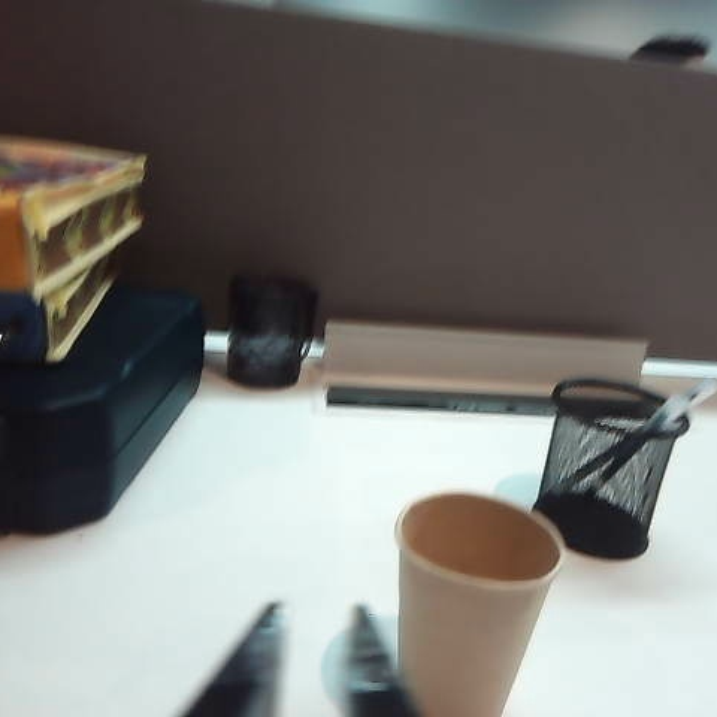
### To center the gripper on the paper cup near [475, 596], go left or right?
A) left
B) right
B

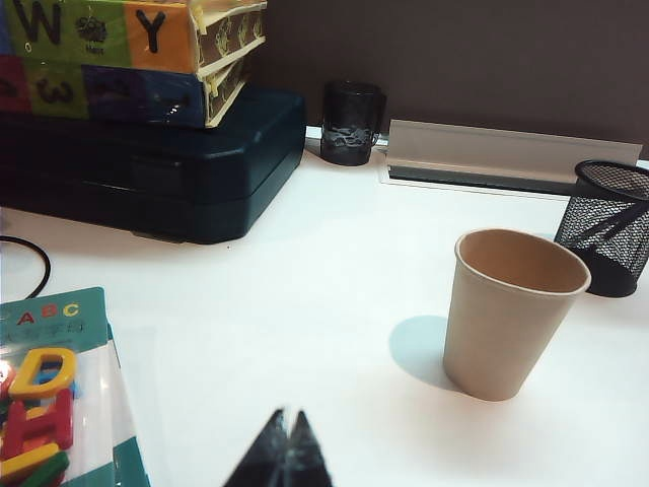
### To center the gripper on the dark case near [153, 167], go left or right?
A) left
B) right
A

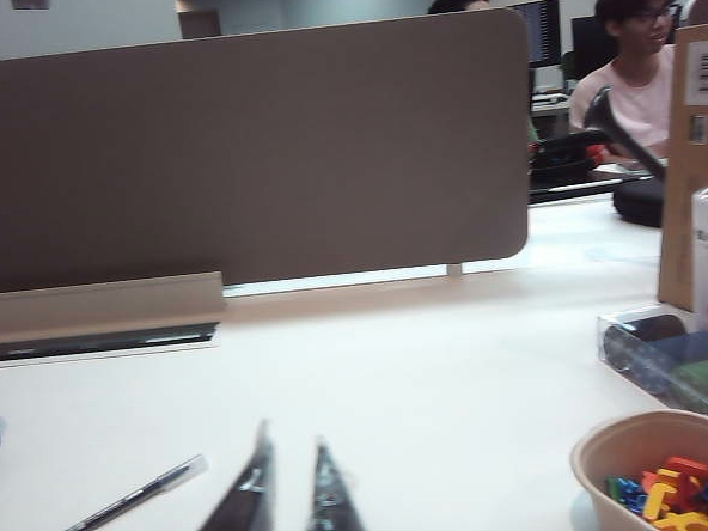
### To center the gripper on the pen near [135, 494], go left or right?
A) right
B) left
B

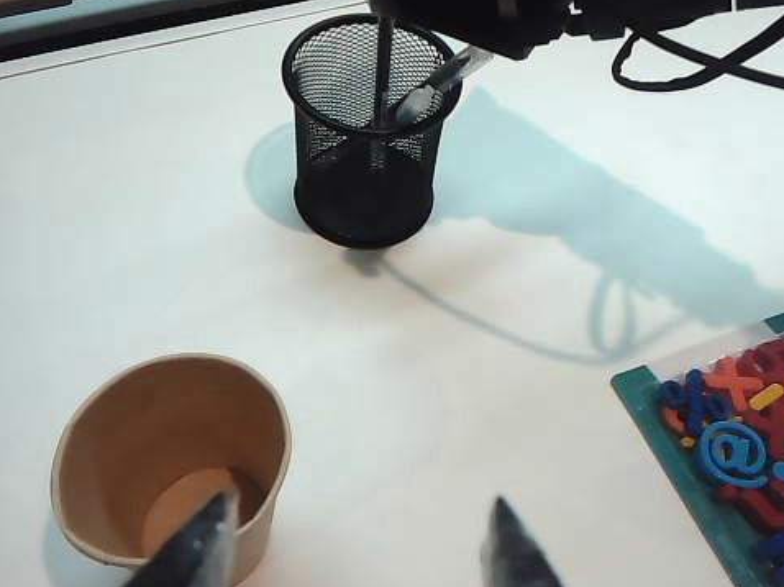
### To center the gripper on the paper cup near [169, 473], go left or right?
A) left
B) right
A

